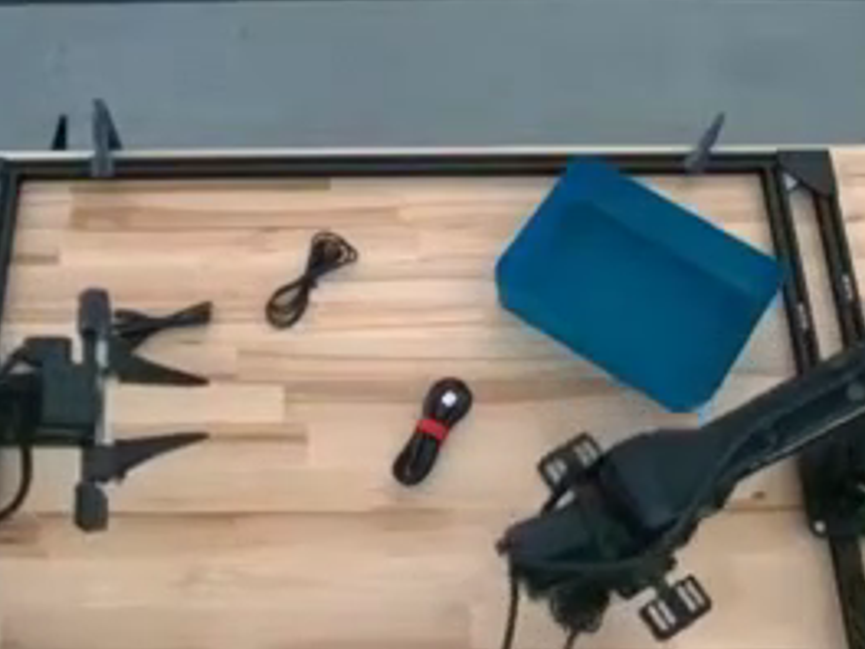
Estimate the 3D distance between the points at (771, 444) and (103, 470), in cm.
47.0
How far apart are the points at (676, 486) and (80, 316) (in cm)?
44.9
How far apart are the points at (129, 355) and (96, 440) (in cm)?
6.9
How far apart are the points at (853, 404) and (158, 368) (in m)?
0.49
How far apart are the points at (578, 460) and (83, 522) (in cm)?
41.4
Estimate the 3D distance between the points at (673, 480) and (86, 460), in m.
0.43
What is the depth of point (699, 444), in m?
0.71
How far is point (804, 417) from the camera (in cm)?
67.5
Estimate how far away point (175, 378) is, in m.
0.80
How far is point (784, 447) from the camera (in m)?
0.68
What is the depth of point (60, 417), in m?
0.71
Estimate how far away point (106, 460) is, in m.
0.77
